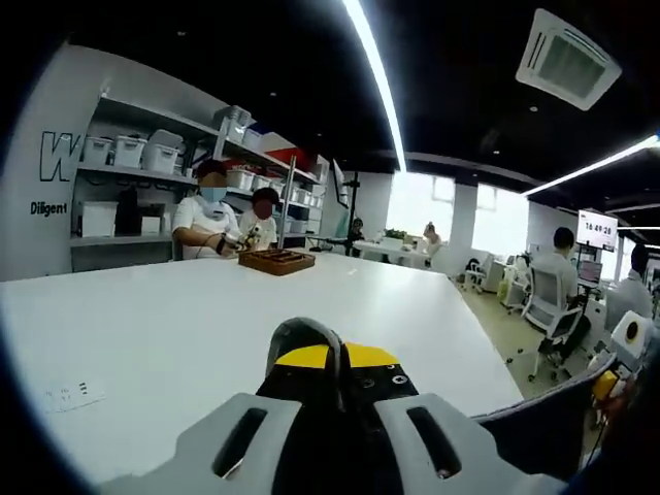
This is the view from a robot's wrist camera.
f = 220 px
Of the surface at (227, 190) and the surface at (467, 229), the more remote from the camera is the surface at (467, 229).
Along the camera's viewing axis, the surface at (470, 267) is four hundred ninety centimetres out.
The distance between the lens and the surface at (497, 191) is four hundred seventy-seven centimetres.
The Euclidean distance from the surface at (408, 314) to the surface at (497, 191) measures six hundred thirty-one centimetres.
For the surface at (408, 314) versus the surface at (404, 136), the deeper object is the surface at (404, 136).
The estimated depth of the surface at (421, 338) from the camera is forty-seven centimetres.
